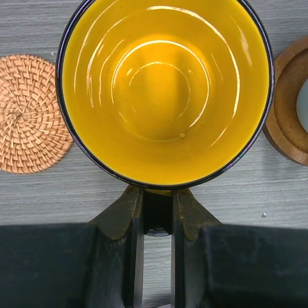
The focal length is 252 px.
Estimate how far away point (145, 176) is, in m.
0.112
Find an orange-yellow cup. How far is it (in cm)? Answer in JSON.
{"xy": [166, 90], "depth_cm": 13.2}
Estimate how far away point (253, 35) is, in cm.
10.1
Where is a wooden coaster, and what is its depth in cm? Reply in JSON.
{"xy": [287, 118], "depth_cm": 20.0}
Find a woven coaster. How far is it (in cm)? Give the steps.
Position in the image: (15, 113)
Opposite edges: (0, 58), (28, 173)
Apparent size = √((28 − 0)² + (173 − 58)²) = 118 px
Actual size ≈ 9.7 cm
Depth = focal length × actual size / apparent size = 252 × 9.7 / 118 = 20.7 cm
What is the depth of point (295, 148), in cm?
19.9
